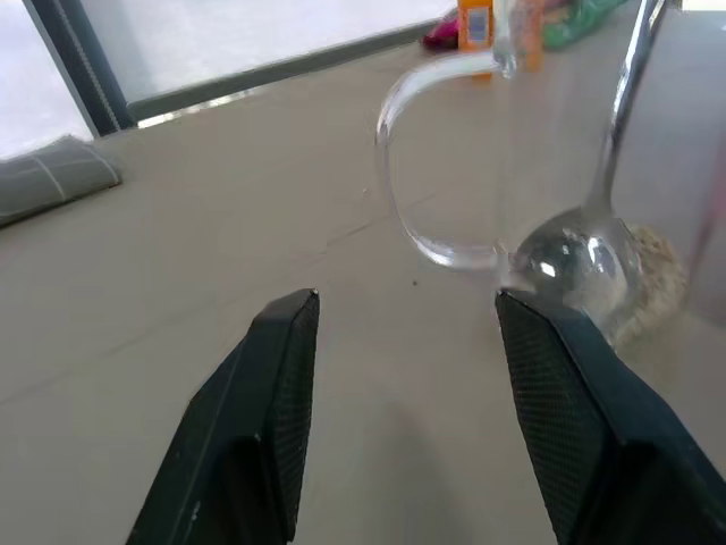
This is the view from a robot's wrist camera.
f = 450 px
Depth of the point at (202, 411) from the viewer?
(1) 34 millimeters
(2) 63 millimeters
2
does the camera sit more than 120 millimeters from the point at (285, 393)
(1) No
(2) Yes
1
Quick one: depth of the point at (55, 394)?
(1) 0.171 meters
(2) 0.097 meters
1
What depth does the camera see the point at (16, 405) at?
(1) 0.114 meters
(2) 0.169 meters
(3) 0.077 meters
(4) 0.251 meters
2
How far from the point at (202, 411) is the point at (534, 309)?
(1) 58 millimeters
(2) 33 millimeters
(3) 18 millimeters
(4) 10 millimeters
1
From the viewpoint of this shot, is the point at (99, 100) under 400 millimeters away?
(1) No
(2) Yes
1
